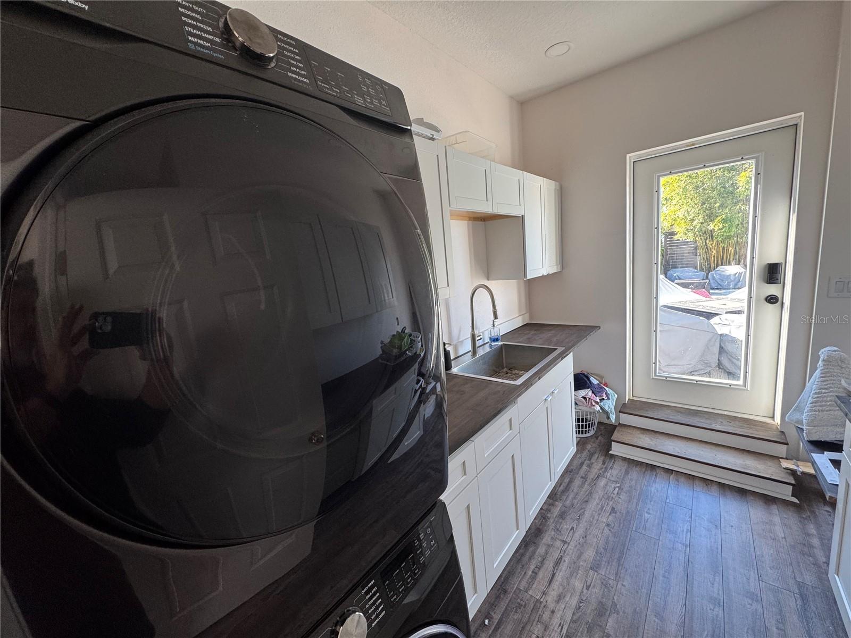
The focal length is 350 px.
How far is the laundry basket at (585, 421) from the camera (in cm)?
274.4
